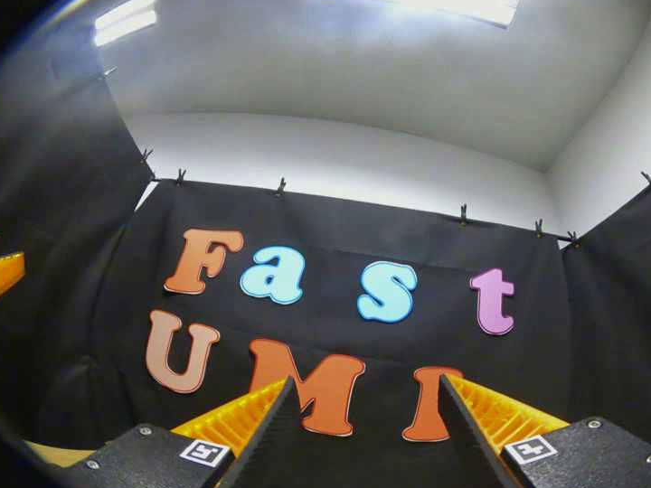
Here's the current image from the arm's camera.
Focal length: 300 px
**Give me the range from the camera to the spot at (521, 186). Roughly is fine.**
193 centimetres

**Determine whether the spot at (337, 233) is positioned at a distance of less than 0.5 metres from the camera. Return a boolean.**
False

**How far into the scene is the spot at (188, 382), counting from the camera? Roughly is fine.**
66 centimetres

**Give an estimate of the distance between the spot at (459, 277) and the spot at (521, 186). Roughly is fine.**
175 centimetres

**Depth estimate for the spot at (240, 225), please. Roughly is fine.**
98 centimetres

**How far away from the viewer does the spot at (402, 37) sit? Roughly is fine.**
149 centimetres

